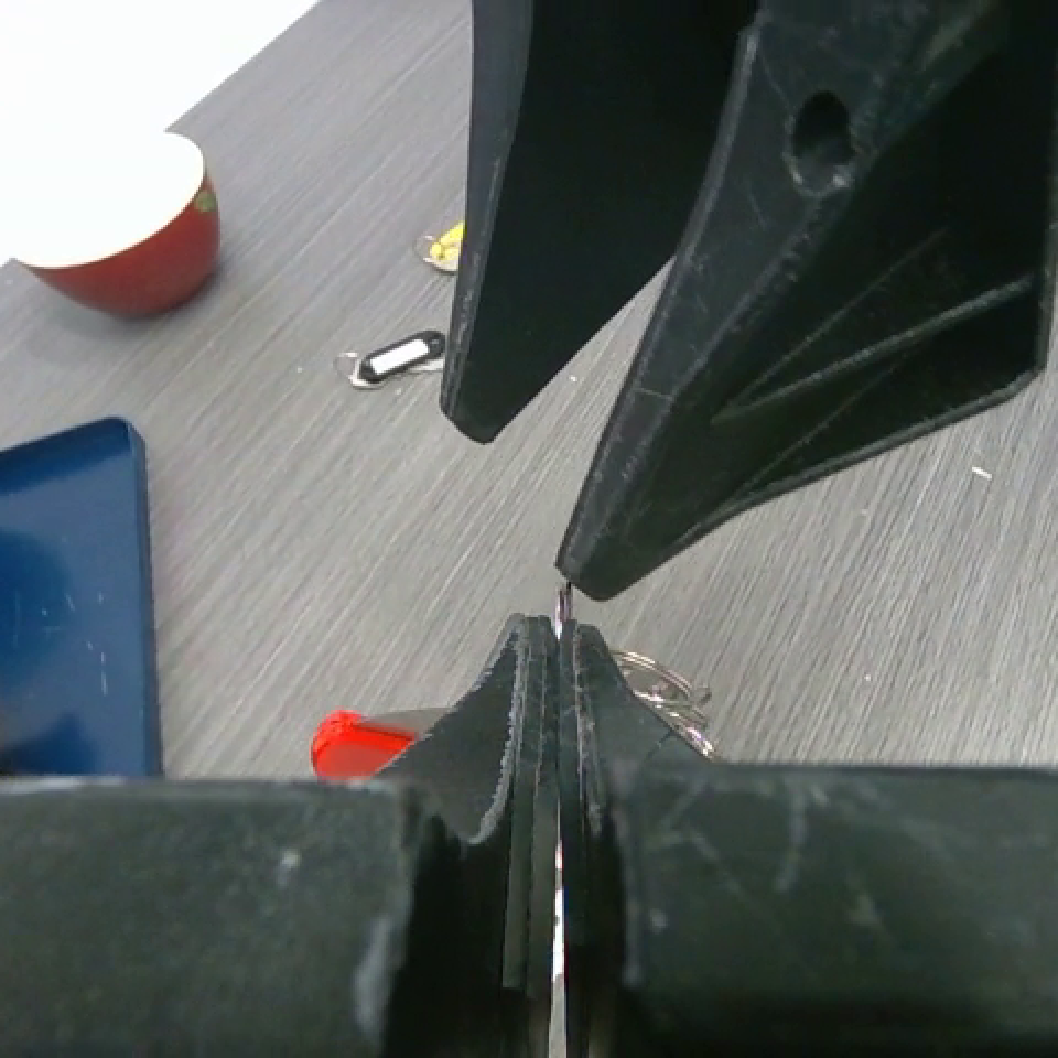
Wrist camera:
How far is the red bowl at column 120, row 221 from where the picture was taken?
505 mm

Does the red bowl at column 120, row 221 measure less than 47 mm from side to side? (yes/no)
no

